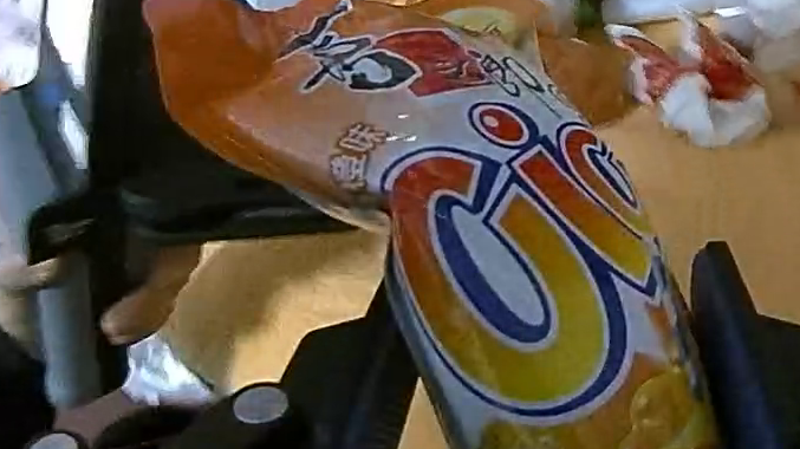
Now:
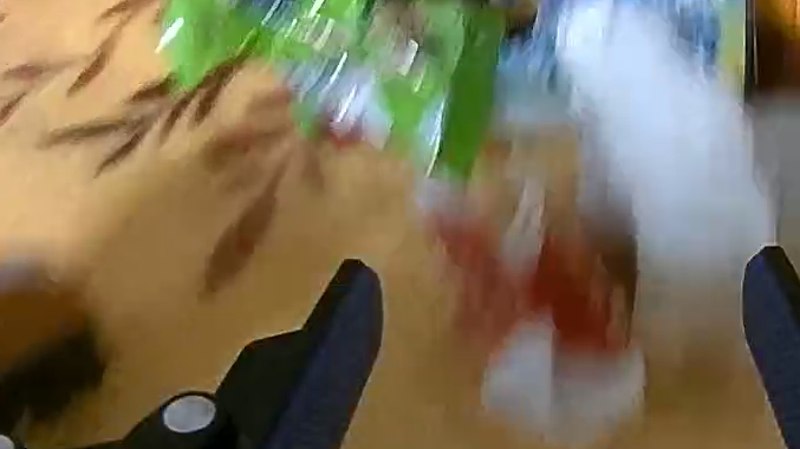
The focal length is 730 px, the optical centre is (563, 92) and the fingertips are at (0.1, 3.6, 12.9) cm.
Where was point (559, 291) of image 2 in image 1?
[708, 66]
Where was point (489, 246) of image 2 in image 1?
[661, 48]
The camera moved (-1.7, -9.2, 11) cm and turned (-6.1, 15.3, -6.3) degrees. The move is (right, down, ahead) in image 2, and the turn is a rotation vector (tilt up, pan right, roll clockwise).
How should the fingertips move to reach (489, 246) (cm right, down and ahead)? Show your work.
In image 1: (661, 48)
Lens distortion: small
With the camera's turn undone = (661, 48) rotated by (6.1, -15.3, 6.3) degrees = (474, -31)
Shift in y = -31 − 246 = -277 px
Pixels from centre = -31 − 92 = -123 px
Depth = (focal length × move down − pixels from centre × move ahead) / shift = (730 × (-9.2) − (-123) × 11) / (-277) = (-6716 − (-1353)) / (-277) = -5363 / (-277) = 19.4 cm
Right of the camera = (x − centre x) × depth / focal length = (489 − 563) × 19.4 / 730 = -2.0 cm
Down from the camera = (y − centre y) × depth / focal length = (246 − 92) × 19.4 / 730 = 4.1 cm
Offset = (right, down, depth) − fingertips = (-2.0, 4.1, 19.4) − (0.1, 3.6, 12.9) = (-2.1, 0.5, 6.5) cm
Between the fingers? no
